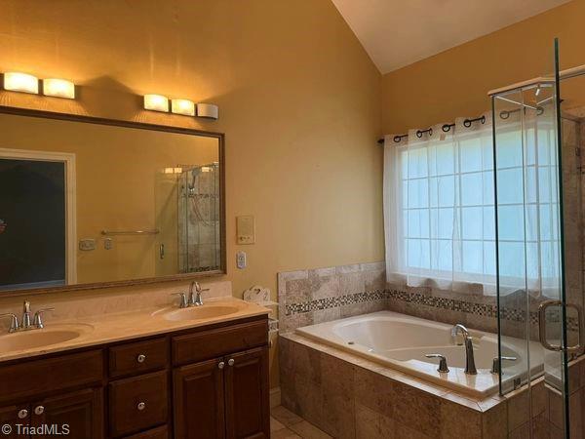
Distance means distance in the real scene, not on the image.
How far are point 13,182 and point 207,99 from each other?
1289 mm

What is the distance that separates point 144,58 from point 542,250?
2.52m

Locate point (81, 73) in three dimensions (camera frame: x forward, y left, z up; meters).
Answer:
(2.29, 1.23, 0.85)

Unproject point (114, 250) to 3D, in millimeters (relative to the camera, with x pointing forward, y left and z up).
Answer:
(2381, 1081, -187)

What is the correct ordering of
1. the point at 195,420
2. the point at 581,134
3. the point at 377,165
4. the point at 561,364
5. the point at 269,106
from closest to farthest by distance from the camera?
the point at 561,364 < the point at 195,420 < the point at 581,134 < the point at 269,106 < the point at 377,165

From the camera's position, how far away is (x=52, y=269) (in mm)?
2170

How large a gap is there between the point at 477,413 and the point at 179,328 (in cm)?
150

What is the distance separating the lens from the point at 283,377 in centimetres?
305

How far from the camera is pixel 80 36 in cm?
229

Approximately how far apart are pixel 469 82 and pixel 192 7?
7.13 ft

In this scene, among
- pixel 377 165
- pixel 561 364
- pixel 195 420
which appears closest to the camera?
pixel 561 364

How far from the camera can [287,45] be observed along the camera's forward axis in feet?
10.4

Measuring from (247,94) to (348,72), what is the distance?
113 centimetres

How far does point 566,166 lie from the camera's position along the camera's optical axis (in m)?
2.29

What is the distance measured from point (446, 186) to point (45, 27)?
294 centimetres

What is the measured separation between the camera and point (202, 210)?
8.89 feet

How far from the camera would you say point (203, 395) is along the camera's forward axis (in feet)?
6.95

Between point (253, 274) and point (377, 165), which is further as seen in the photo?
point (377, 165)

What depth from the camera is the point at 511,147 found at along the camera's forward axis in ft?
6.40

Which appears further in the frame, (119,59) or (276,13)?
(276,13)

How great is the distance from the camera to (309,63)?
130 inches

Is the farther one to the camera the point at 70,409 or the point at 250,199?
the point at 250,199

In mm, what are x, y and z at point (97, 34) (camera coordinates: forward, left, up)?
(2346, 1164, 1106)
